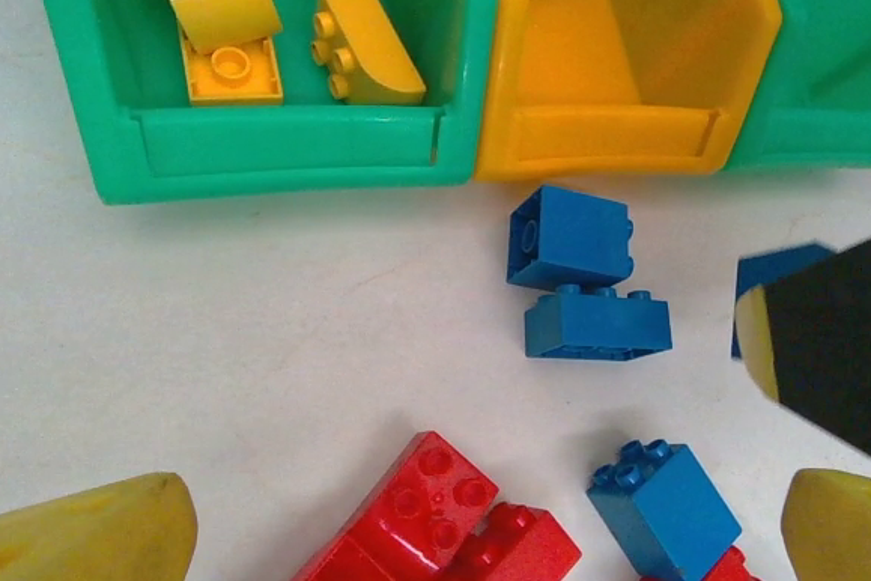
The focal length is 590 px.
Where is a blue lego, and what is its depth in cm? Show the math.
Position in the image: (655, 497)
Edges: (618, 543), (710, 483)
Size in the image = √((710 − 618)² + (543 − 483)²) = 110 px
Actual size ≈ 4.2 cm
Depth = focal length × actual size ÷ size in the image = 590 × 4.2 ÷ 110 = 22.5 cm
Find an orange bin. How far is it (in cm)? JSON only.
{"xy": [625, 68], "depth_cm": 29.6}
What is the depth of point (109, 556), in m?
0.076
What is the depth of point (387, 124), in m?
0.196
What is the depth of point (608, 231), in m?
0.231
